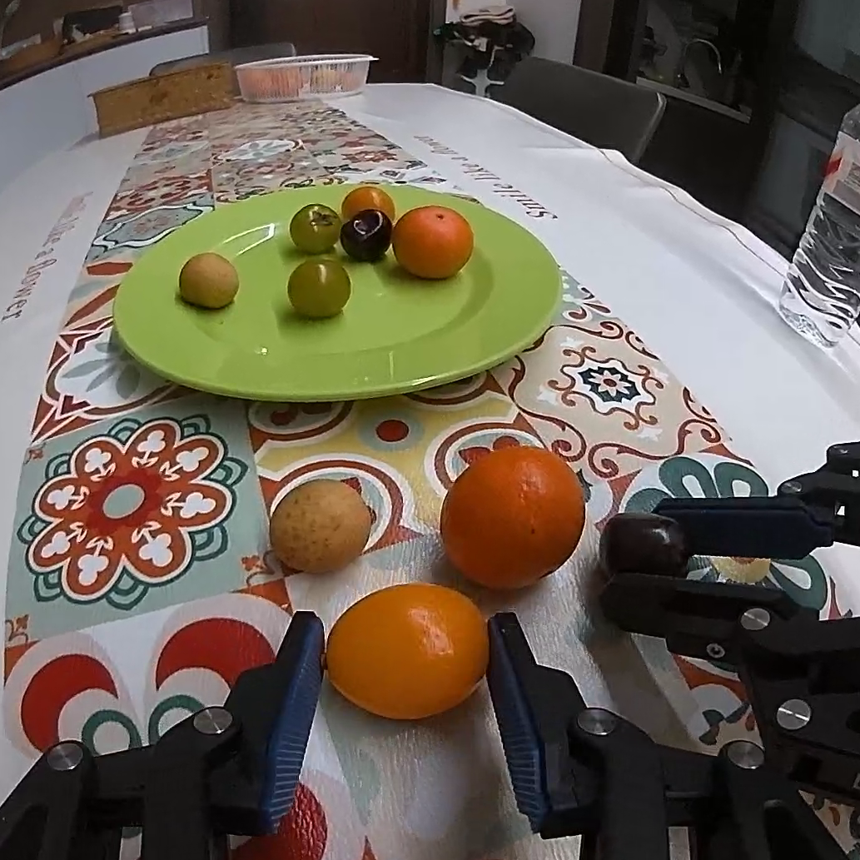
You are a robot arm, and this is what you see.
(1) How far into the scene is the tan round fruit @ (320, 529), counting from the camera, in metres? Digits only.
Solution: 0.132
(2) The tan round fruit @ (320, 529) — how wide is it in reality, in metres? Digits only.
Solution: 0.029
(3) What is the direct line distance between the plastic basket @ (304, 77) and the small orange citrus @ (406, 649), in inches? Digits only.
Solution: 36.2
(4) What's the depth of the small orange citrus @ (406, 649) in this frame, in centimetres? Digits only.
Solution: 10.6
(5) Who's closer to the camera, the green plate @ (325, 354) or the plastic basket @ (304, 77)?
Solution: green plate
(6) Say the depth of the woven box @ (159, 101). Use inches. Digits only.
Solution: 24.1
